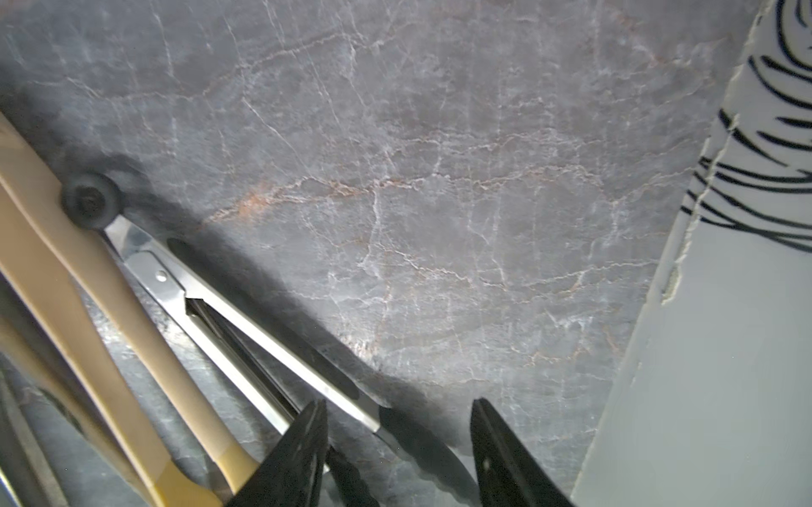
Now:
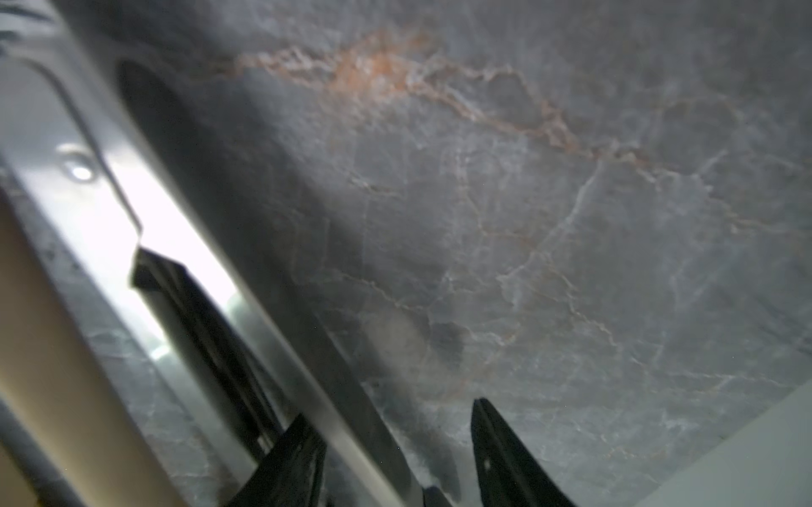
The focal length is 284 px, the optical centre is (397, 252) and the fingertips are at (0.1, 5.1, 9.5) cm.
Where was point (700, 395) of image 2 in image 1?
[569, 293]
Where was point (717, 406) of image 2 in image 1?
[596, 297]
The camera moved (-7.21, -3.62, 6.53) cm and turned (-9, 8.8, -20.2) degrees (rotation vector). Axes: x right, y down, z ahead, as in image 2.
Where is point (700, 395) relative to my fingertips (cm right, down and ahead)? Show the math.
In image 1: (569, 293)
Lens distortion: small
Without the rotation = (569, 293) rotated by (9, -8.8, 20.2) degrees = (497, 292)
Disparity in x = 497 − 700 = -203 px
Pixels from centre = 497 − 397 = 100 px
Depth = (focal length × move right − pixels from centre × move ahead) / disparity = (284 × (-7.21) − 100 × 6.53) / (-203) = (-2047.64 − 653) / (-203) = -2700.64 / (-203) = 13.3 cm
Right of the camera ≈ 14.2 cm
Down from the camera ≈ 6.3 cm
Offset = (right, down, depth) − fingertips = (14.2, 6.3, 13.3) − (0.1, 5.1, 9.5) = (14.1, 1.2, 3.8) cm
Between the fingers? no
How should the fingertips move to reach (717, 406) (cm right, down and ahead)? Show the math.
In image 1: (596, 297)
Lens distortion: small
Without the rotation = (596, 297) rotated by (9, -8.8, 20.2) degrees = (517, 303)
Disparity in x = 517 − 717 = -200 px
Pixels from centre = 517 − 397 = 120 px
Depth = (focal length × move right − pixels from centre × move ahead) / disparity = (284 × (-7.21) − 120 × 6.53) / (-200) = (-2047.64 − 783.6) / (-200) = -2831.24 / (-200) = 14.2 cm
Right of the camera ≈ 16.1 cm
Down from the camera ≈ 7.2 cm
Offset = (right, down, depth) − fingertips = (16.1, 7.2, 14.2) − (0.1, 5.1, 9.5) = (16.0, 2.1, 4.7) cm
Between the fingers? no
